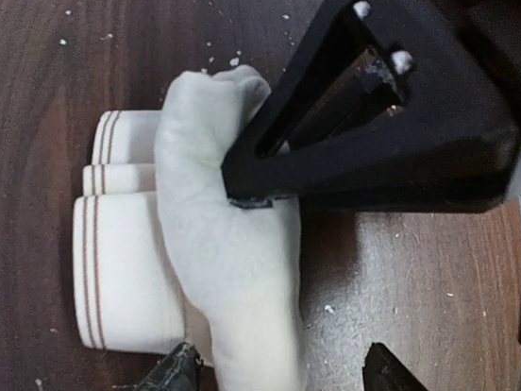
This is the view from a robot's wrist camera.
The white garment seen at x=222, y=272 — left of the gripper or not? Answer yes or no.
yes
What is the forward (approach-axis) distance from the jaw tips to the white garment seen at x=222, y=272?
0.005 meters
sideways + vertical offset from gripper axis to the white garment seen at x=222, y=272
left 0.016 meters, then up 0.033 meters
